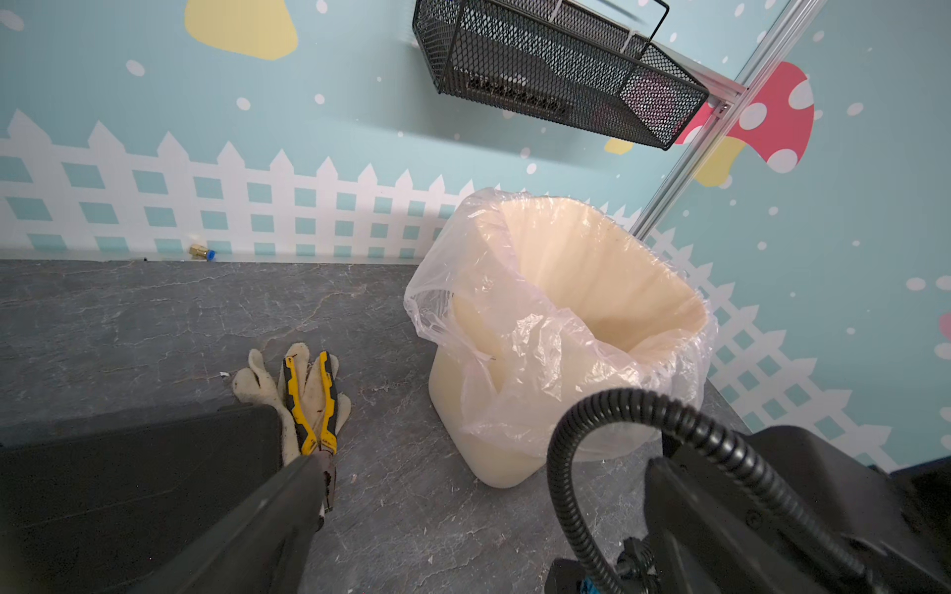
[INFO] the pliers at 328,392 left/right of gripper: left
[INFO] the glove at 257,381 L/R: left
[INFO] depth reading for the pliers at 328,392: 39.6 centimeters
[INFO] axial distance tip to the glove at 257,381: 22.8 centimeters
